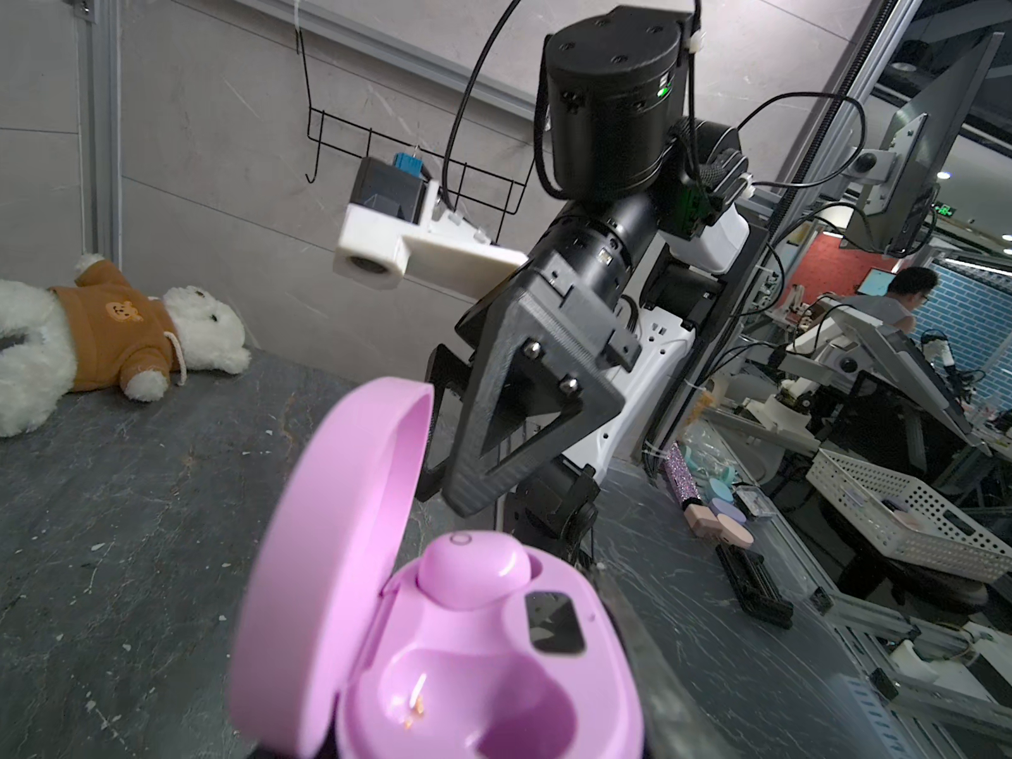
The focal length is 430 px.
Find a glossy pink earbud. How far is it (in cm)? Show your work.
Pixel: (473, 568)
Edges: (417, 570), (532, 570)
Size in pixels = 532 - 417 = 115 px
Real size ≈ 2.1 cm
Distance = focal length * real size / size in pixels = 430 * 2.1 / 115 = 7.9 cm
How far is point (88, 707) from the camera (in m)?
0.291
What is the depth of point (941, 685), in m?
0.588
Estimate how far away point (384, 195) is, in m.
0.187
